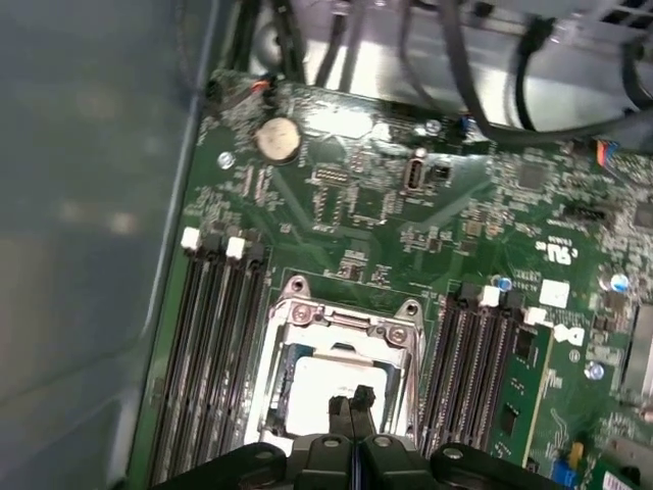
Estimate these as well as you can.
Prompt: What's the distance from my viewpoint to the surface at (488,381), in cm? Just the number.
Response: 19.2

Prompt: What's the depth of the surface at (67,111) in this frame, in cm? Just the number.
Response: 11.1

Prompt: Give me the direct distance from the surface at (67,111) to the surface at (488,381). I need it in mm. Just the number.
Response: 198

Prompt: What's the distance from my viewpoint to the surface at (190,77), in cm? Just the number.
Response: 16.7

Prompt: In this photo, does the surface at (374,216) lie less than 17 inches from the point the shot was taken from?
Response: Yes.

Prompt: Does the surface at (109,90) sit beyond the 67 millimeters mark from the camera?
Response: Yes.

